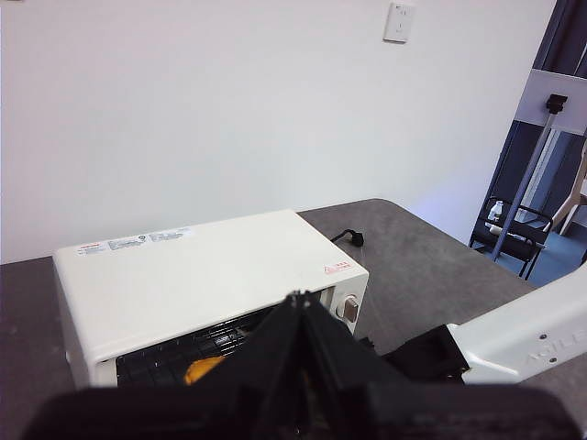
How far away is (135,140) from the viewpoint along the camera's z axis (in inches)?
32.18

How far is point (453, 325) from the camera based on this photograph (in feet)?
1.39

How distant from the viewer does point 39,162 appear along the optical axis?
741 mm

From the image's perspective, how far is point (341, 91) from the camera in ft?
3.42

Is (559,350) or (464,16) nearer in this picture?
(559,350)

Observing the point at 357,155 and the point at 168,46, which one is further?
the point at 357,155

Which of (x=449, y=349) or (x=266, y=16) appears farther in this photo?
(x=266, y=16)

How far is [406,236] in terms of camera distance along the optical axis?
110.8 cm

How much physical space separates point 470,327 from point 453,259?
0.67m

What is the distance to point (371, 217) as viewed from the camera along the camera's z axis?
1.18 metres

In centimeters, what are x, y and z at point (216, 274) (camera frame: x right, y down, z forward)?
(-10.3, 6.7, 51.4)

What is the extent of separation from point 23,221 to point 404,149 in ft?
3.28

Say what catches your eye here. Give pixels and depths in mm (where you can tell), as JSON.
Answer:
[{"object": "oven", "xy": [203, 267], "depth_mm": 523}, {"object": "corn", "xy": [203, 368]}]

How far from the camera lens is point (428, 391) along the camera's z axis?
2.19 inches

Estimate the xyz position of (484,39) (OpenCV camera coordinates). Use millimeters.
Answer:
(550, -541, 1251)

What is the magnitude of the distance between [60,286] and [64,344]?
0.17 meters

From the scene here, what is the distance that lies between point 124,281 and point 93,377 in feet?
0.38

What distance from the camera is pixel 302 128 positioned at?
1.03 metres
